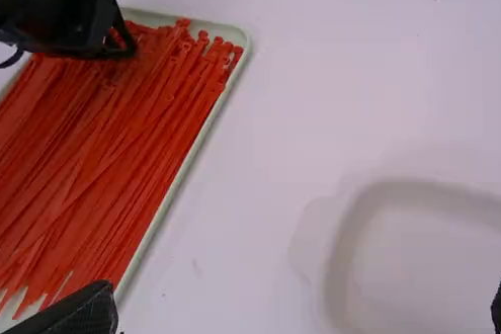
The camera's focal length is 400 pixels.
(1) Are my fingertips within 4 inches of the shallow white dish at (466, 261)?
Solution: No
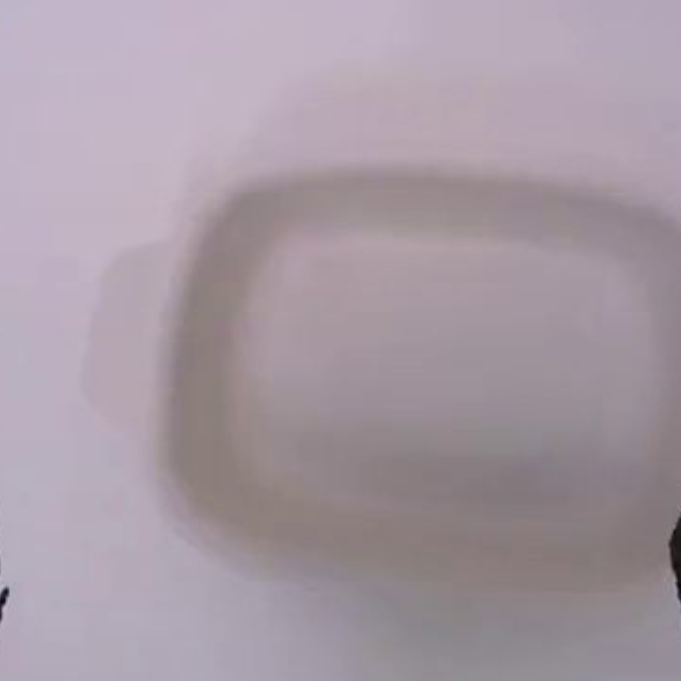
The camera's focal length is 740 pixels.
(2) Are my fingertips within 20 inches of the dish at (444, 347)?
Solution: Yes
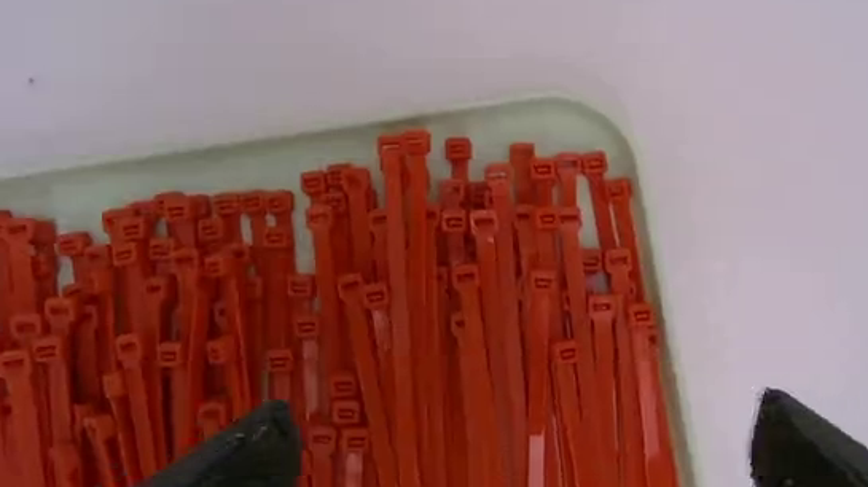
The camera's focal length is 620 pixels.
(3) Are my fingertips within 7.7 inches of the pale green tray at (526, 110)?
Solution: Yes
